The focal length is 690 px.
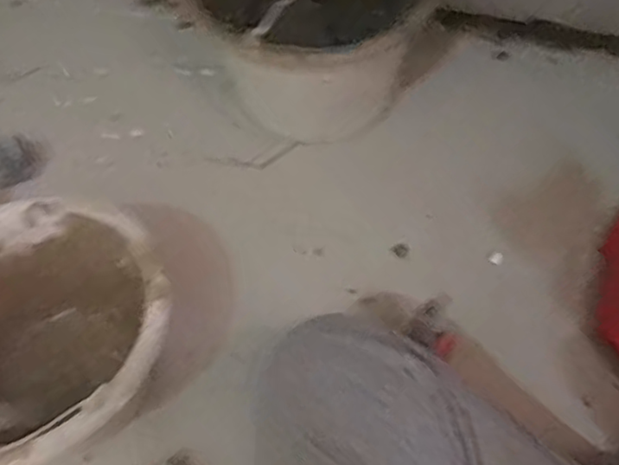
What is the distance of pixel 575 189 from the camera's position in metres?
0.88

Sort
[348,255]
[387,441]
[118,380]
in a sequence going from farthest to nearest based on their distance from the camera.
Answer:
[348,255] > [118,380] > [387,441]

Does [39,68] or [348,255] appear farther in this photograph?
[39,68]

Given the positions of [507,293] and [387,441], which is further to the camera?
[507,293]

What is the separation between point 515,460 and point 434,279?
1.026 ft

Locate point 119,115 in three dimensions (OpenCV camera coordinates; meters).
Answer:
(-0.250, -0.153, 0.914)

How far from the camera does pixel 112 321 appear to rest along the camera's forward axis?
2.465 feet

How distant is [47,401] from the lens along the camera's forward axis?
0.69 metres

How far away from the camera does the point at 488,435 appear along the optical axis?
506mm

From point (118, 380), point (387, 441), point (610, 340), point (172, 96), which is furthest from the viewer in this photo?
point (172, 96)

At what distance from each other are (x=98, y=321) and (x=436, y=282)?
0.38m

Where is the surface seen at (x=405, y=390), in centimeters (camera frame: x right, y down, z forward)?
(6.5, 10.7, 47.1)

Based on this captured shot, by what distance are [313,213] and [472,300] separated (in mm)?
210

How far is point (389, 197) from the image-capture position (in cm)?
84.3

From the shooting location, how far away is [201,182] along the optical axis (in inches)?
33.96

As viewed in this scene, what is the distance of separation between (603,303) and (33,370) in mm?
598

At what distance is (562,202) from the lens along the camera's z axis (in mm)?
864

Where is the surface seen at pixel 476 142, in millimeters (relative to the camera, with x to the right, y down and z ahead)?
(213, -115, 896)

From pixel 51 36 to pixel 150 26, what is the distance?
0.14m

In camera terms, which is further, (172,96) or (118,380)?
(172,96)

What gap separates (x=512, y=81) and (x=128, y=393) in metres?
0.67

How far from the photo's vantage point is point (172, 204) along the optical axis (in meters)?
0.85

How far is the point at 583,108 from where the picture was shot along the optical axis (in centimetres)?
90.2
